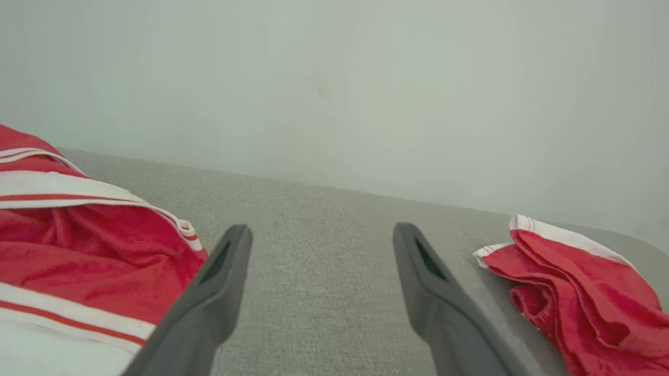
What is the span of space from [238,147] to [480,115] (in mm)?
428

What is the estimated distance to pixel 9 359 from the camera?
5.75 inches

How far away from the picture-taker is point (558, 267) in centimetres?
28.0

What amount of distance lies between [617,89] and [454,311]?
2.736ft

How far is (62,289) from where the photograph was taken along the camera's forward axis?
0.178 meters

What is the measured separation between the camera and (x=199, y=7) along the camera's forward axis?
1.575ft

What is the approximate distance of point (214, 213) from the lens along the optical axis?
11.69 inches

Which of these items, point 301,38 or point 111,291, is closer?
point 111,291

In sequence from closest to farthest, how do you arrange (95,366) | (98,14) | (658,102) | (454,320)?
1. (454,320)
2. (95,366)
3. (98,14)
4. (658,102)

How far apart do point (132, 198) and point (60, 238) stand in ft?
0.153

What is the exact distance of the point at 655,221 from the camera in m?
0.901

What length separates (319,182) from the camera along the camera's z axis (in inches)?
25.28

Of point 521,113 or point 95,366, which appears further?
point 521,113

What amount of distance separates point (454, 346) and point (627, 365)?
9.90 inches

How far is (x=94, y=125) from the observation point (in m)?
0.512

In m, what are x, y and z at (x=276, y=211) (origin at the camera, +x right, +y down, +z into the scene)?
(-0.054, 0.022, 0.331)

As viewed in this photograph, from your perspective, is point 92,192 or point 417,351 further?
point 417,351

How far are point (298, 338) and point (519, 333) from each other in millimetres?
173

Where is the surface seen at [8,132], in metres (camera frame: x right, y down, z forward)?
(-0.211, -0.037, 0.213)

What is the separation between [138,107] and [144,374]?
54.8 centimetres

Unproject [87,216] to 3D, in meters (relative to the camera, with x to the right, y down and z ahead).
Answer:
(-0.146, 0.017, 0.199)

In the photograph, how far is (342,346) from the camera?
0.209 metres

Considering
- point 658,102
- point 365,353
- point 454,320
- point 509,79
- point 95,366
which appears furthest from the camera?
point 658,102
